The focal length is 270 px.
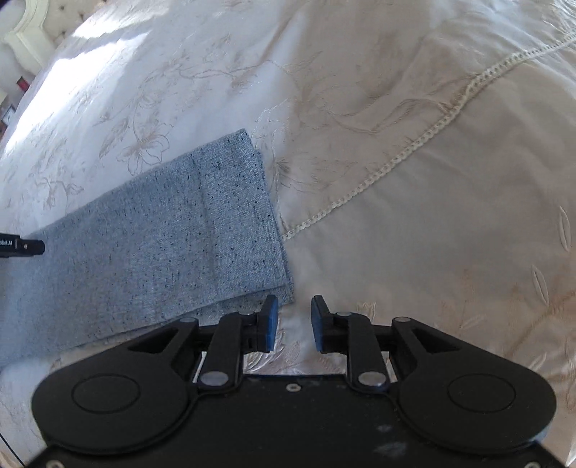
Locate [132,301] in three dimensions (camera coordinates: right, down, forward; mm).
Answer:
(-115, 42, 162)

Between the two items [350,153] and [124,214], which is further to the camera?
[124,214]

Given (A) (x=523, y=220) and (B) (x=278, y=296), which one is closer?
(A) (x=523, y=220)

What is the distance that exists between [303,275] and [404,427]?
0.349 feet

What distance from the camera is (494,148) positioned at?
0.091 meters

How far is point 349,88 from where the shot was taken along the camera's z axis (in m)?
0.169

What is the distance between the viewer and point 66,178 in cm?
24.7

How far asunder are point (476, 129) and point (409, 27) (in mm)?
102

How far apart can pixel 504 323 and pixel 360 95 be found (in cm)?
16.2

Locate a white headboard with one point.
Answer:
(21, 32)

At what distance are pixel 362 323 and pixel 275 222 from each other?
0.089 metres

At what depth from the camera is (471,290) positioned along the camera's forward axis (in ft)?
0.313

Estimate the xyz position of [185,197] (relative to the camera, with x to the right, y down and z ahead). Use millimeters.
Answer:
(-79, -32, 182)

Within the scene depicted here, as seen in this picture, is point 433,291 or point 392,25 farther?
point 392,25

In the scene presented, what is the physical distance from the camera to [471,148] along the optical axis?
0.102 meters

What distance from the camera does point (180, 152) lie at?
198 millimetres

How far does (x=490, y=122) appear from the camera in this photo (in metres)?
0.092

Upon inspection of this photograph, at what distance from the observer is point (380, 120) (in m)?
0.150
